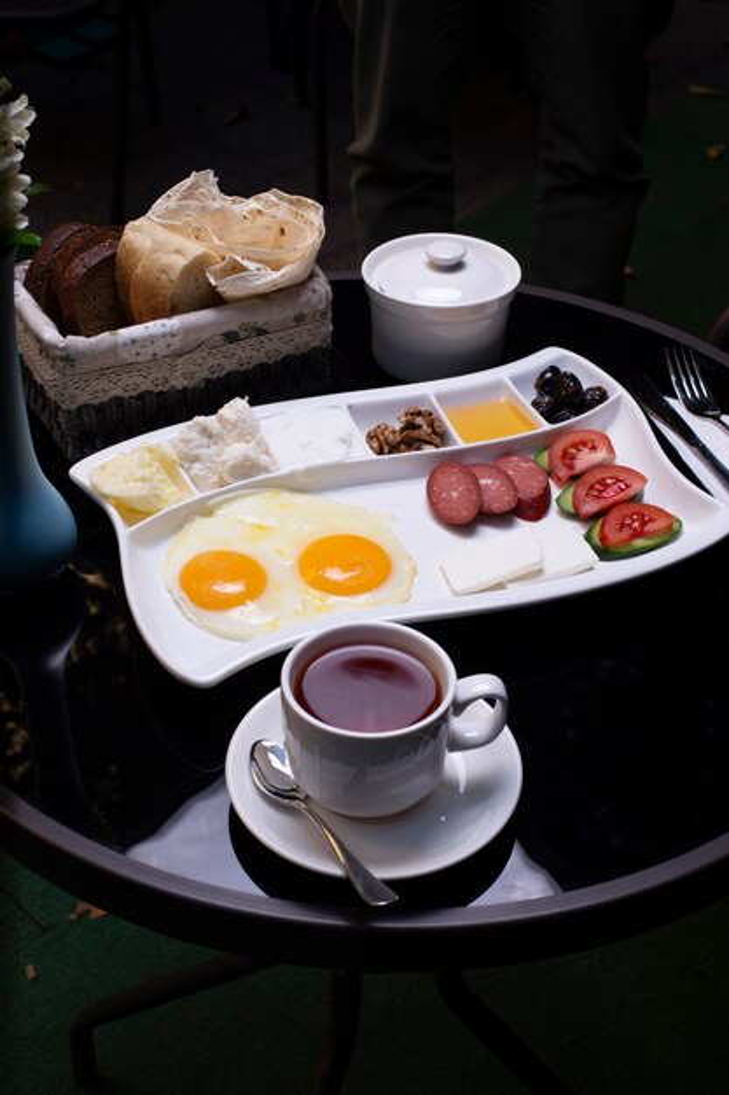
Actual length of the wicker basket located at (173, 362), please. No need to be exact. Say it as you would aloud.
one hundred ninety-four millimetres
To pick up the teacup, how wide is it across? No need to be exact. Say it as you would aloud.
eighty-nine millimetres
What depth does the camera see the fried egg at? No need to be exact. Say it as you would aloud.
one thousand one hundred four millimetres
From the image, estimate how long the fried egg really is. No need to be exact. Say it as you would aloud.
one hundred thirty-seven millimetres
Tell me how long the sugar bowl lid is, end to end. No need to be exact. Say it as you would aloud.
one hundred six millimetres
Work out how far the teaspoon is from the camera's viewpoint. No need to be exact. Say it as you would aloud.
nine hundred thirty-four millimetres
Which is the more distant of the teacup and the wicker basket located at (173, 362)?
the wicker basket
